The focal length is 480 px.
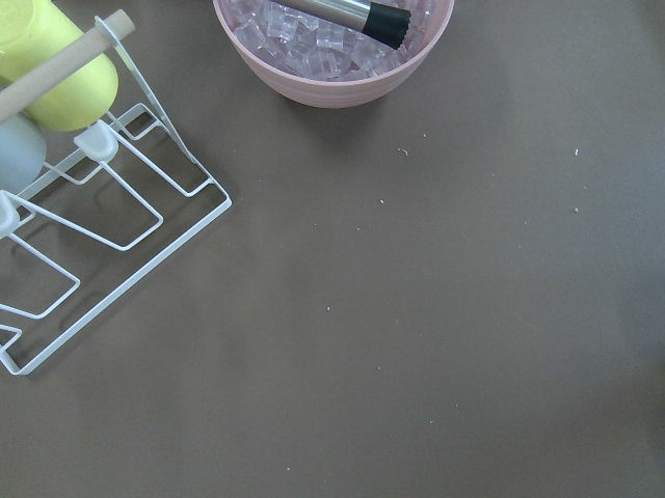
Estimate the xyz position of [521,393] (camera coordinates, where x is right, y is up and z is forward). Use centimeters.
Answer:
(15.8, -11.9, 40.6)

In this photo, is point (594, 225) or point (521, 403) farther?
point (594, 225)

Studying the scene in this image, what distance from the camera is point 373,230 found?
0.438 meters

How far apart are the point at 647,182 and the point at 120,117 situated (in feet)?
1.642

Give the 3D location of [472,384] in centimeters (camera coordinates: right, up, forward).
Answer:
(11.7, -11.2, 40.7)

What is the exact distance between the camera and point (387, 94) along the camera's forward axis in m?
0.473

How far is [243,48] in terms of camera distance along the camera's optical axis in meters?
0.374

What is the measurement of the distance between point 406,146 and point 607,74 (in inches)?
8.72

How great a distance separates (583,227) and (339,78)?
260 millimetres

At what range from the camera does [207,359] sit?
1.335 ft

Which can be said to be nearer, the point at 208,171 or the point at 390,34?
the point at 390,34

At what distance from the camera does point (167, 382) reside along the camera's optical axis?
1.318 ft

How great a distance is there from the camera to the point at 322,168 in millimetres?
452

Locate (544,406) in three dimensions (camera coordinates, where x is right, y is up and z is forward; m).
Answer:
(0.177, -0.129, 0.404)

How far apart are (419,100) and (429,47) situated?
0.291ft

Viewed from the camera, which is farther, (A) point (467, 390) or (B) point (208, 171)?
(B) point (208, 171)

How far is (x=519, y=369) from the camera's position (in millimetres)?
410

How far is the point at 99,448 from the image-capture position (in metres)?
0.388

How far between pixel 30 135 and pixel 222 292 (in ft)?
0.611

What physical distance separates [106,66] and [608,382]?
47.6cm

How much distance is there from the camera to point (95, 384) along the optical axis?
40.0 cm
